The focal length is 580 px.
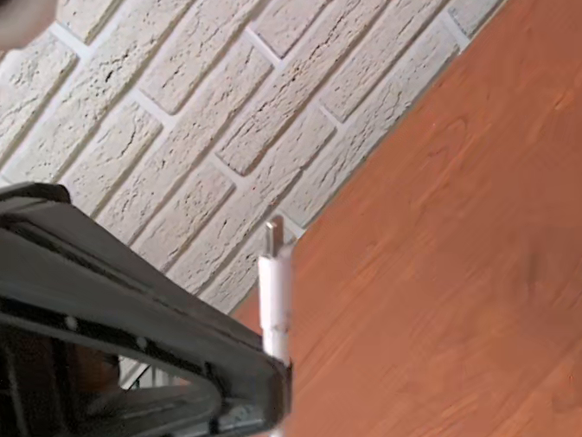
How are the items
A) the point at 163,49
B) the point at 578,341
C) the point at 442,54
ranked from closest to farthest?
the point at 578,341 < the point at 163,49 < the point at 442,54

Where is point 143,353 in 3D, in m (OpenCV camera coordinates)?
(-0.033, 0.029, 0.132)

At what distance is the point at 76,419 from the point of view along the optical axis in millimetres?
153

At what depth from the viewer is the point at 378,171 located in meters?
0.554

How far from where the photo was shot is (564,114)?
39.7 centimetres

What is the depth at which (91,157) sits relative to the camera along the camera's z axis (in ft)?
1.974

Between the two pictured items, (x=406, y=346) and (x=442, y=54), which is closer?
(x=406, y=346)

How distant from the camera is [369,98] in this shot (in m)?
0.627

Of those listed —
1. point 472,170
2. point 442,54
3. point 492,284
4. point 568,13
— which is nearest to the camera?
point 492,284

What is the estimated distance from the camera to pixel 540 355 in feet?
0.959

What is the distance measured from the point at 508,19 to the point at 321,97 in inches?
7.60

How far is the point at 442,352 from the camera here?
1.142ft

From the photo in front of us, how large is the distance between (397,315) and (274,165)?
0.895 ft

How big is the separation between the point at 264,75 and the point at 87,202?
213 mm

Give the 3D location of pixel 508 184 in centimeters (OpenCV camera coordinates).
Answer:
(15.2, -2.1, 39.6)

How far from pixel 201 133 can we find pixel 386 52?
204mm

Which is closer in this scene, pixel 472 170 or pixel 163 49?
pixel 472 170

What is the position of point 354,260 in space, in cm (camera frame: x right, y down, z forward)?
(5.6, 3.5, 49.5)

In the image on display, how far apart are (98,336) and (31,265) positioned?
0.069ft

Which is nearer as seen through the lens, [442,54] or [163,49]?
[163,49]

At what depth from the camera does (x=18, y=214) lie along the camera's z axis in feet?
0.506

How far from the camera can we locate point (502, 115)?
0.453 meters

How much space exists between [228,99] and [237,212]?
11.2 centimetres
